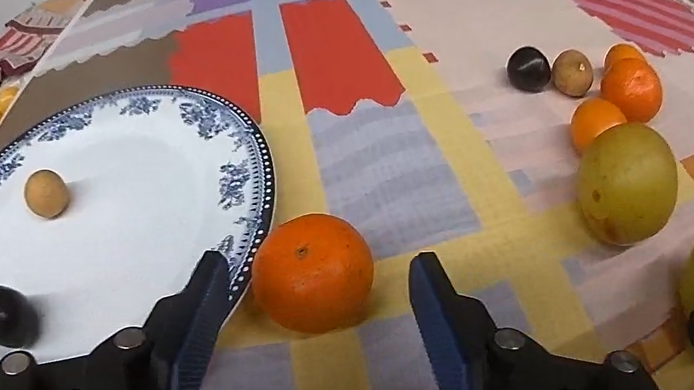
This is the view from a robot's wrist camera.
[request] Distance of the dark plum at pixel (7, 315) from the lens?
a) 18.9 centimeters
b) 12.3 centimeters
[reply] b
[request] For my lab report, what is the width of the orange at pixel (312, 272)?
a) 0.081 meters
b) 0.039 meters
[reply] b
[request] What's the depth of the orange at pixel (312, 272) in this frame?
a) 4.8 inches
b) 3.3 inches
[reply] a
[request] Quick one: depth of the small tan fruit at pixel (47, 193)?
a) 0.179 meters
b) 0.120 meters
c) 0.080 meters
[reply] a
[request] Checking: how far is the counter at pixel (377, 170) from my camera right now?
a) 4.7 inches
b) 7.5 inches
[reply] b
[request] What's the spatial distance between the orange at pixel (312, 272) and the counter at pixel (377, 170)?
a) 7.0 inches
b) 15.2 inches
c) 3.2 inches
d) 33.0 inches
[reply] c
